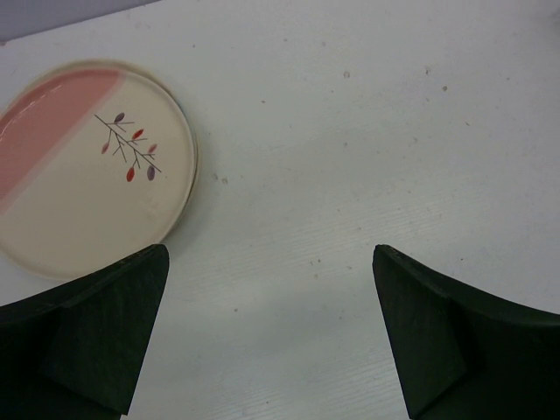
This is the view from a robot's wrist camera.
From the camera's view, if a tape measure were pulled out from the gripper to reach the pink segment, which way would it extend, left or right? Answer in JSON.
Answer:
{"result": "left"}
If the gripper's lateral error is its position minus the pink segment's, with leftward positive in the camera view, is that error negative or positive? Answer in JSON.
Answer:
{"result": "negative"}
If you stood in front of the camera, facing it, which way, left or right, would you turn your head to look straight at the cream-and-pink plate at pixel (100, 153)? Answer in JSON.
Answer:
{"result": "right"}
